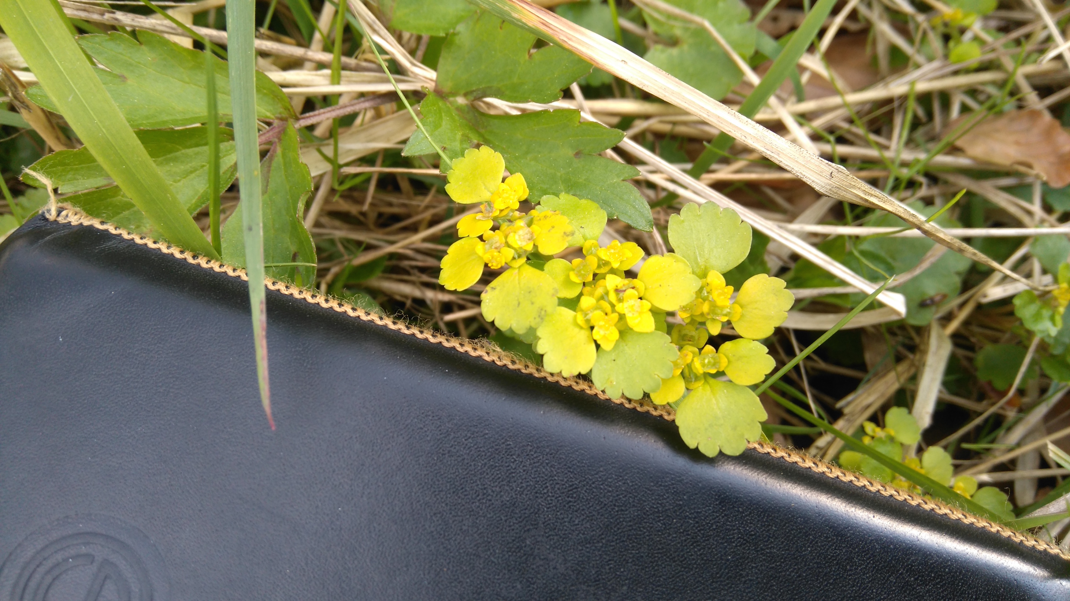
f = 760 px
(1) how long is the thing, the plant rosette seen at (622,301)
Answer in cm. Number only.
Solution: 4.7
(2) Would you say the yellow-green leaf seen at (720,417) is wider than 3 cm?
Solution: No
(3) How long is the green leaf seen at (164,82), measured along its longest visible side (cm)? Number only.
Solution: 3.8
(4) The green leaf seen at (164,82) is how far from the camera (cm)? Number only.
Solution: 11.1
